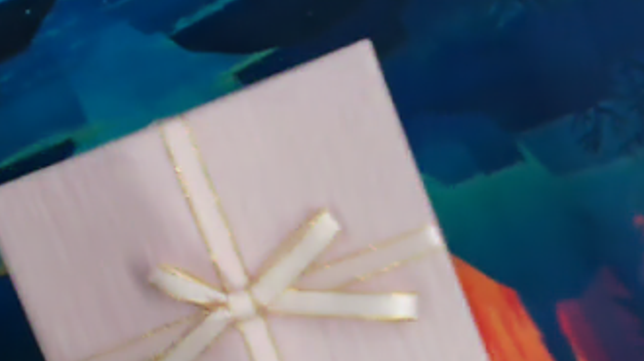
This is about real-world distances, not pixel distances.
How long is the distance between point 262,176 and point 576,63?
0.18m

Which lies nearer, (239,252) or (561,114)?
(239,252)

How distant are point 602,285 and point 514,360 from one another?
0.05 metres

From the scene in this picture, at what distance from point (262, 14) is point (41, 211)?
14.9 centimetres

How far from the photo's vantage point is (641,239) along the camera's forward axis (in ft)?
1.36

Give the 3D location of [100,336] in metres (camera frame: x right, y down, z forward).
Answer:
(-0.074, 0.052, 0.286)

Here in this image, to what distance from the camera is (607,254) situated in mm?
412

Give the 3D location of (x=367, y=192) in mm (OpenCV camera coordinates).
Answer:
(16, 4, 314)

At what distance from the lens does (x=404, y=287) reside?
12.46 inches

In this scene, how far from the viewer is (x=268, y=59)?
389 millimetres

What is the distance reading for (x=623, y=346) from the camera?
0.41 m

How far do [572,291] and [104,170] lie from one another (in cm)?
22.7

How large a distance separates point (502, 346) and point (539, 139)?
0.09m

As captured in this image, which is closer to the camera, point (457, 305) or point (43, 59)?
point (457, 305)

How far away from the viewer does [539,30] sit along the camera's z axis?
1.329 ft

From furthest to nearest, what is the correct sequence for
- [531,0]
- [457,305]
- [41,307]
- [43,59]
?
[531,0] > [43,59] > [457,305] > [41,307]

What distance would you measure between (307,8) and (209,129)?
11.5 cm

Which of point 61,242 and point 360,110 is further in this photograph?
point 360,110

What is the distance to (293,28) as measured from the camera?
0.39 meters

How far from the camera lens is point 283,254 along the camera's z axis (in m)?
0.30

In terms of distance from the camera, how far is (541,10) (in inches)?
15.94

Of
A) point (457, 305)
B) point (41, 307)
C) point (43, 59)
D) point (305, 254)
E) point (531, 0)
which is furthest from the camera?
point (531, 0)

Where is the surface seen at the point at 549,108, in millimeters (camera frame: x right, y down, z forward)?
(99, -31, 407)
